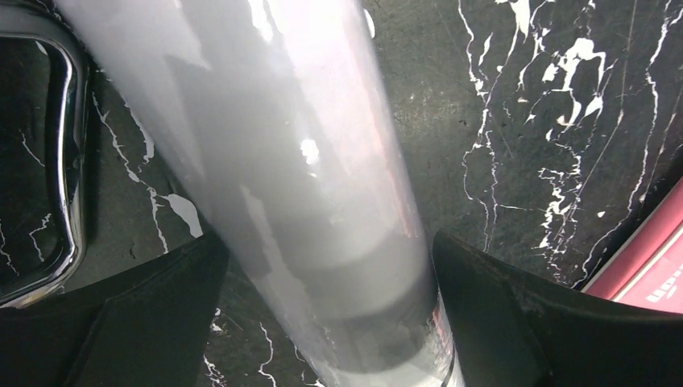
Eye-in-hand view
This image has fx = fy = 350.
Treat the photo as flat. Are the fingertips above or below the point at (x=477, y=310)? above
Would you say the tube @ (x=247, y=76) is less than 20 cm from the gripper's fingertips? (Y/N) Y
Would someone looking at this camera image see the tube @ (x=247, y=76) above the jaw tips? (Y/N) Y
